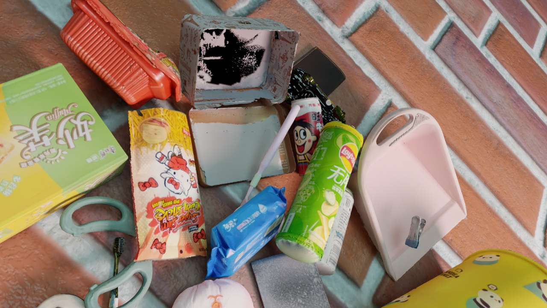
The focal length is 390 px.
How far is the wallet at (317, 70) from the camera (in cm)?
79.2
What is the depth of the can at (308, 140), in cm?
68.8
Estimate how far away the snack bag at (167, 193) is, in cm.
54.9
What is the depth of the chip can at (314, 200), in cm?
59.8
